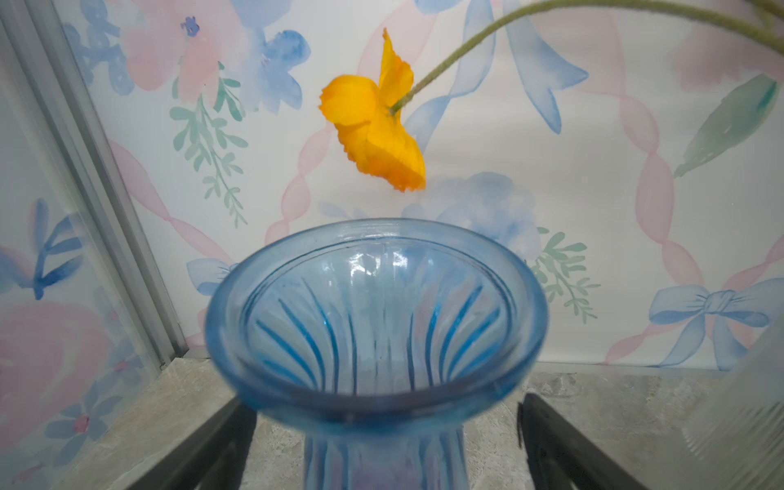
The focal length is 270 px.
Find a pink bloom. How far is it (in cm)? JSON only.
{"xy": [192, 34], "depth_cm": 24.9}
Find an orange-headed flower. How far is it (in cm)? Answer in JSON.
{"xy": [379, 147], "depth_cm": 12.9}
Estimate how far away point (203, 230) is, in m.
0.325
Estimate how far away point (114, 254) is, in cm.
31.0
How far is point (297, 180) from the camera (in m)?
0.296
